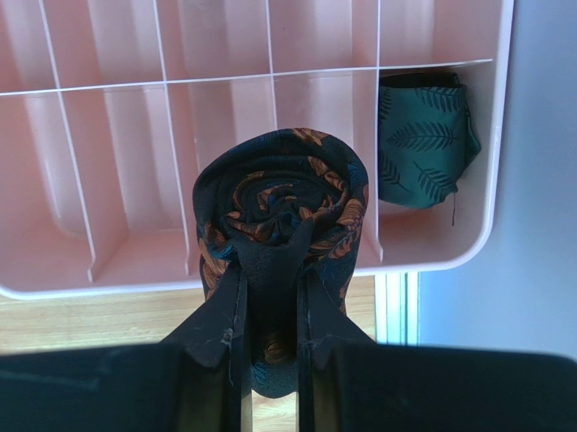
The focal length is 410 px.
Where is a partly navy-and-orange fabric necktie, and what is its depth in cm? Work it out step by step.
Location: (281, 189)
Opposite edges: (280, 130), (280, 396)
Size in the image = 396 - 130 = 266 px
Real size: about 9.1 cm
Depth = focal length * real size / size in the image = 410 * 9.1 / 266 = 14.0 cm
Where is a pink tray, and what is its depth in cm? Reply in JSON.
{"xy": [44, 176], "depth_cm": 30.4}
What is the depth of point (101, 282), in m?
0.250
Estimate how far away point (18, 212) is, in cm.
27.6
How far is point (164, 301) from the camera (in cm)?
34.1
